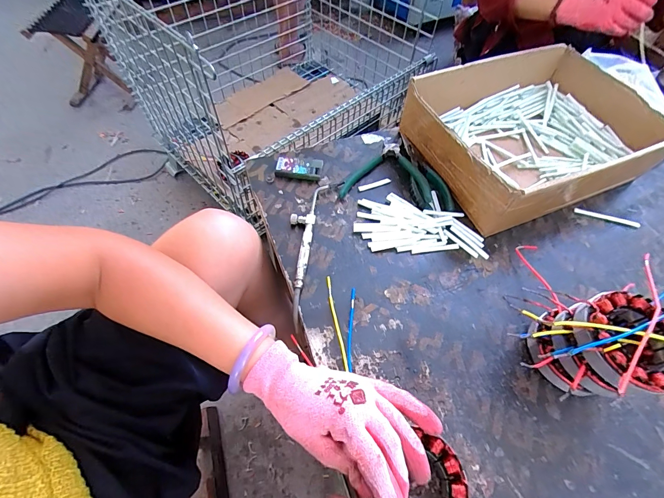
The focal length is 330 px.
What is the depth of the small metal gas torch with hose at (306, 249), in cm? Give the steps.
Opposite edges: (327, 184), (295, 327)
Actual span across the view ≈ 18.5 cm
Span in pixels = √((327 − 295)² + (327 − 184)²) = 147 px
Depth = focal length × actual span / span in pixels = 330 × 18.5 / 147 = 41.5 cm
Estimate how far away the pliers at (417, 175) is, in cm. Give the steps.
Opposite edges: (338, 194), (455, 208)
Actual span across the view ≈ 17.4 cm
Span in pixels = √((455 − 338)² + (208 − 194)²) = 118 px
Depth = focal length × actual span / span in pixels = 330 × 17.4 / 118 = 48.7 cm
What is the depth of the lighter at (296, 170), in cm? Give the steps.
Opposite edges: (275, 166), (321, 171)
Actual span across the view ≈ 6.8 cm
Span in pixels = √((321 − 275)² + (171 − 166)²) = 46 px
Depth = focal length × actual span / span in pixels = 330 × 6.8 / 46 = 48.8 cm
